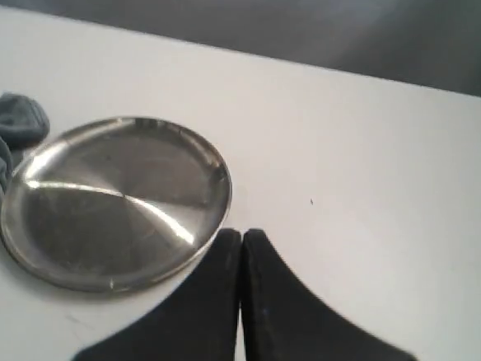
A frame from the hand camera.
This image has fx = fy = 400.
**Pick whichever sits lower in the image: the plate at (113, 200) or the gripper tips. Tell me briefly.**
The gripper tips are lower in the image.

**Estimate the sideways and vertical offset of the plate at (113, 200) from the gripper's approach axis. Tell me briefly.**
It's 14.6 cm left and 13.7 cm down.

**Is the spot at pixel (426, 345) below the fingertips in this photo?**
Yes.

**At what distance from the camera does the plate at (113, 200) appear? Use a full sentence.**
By my estimate, the plate at (113, 200) is 49.0 cm from the camera.

